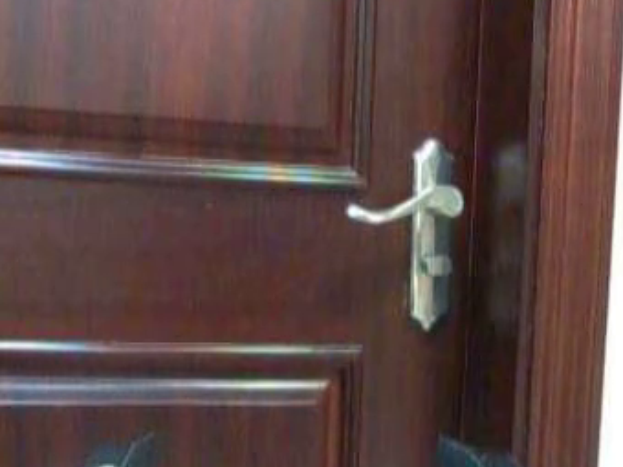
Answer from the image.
1. Not the pixel distance, the real one: how far is the spot at pixel [52, 330] from the spot at pixel [394, 169]?
The distance is about 37.1 centimetres.
2. What's the camera depth reading for the spot at pixel [605, 330]?
Roughly 56.4 centimetres.
3. Tell me the distance from the viewpoint to the spot at pixel [46, 195].
56.7 centimetres, roughly.
4. The spot at pixel [52, 330] is how far from the camera?
That's 57.2 centimetres.
